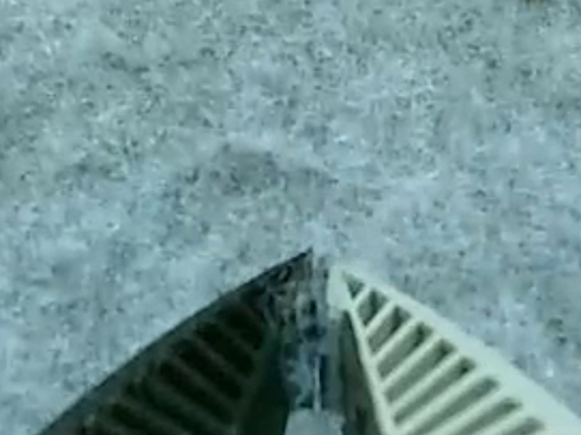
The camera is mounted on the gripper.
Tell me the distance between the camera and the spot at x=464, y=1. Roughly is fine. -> Approx. 13 centimeters
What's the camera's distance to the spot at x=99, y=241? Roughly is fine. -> Approx. 14 centimeters
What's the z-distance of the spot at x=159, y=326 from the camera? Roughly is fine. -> Approx. 14 centimeters
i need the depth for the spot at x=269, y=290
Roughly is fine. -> Approx. 12 centimeters
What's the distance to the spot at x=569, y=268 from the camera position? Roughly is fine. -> Approx. 13 centimeters
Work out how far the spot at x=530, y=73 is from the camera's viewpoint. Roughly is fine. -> Approx. 13 centimeters
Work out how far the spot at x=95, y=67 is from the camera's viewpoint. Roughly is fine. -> Approx. 14 centimeters
